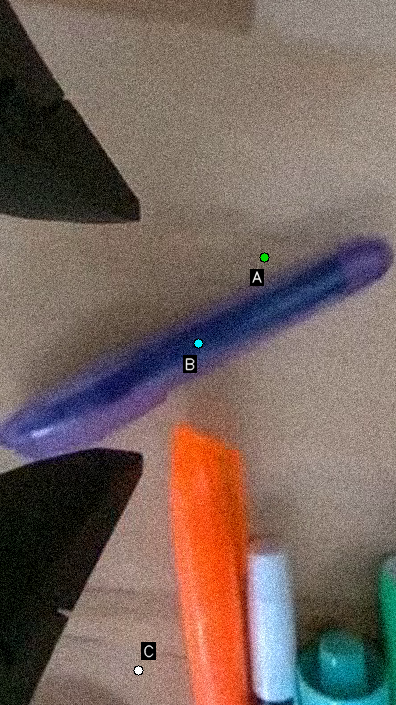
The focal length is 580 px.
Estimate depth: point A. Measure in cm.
12.7
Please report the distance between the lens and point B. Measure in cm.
12.2
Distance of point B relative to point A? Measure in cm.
2.5
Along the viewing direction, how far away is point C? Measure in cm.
13.8
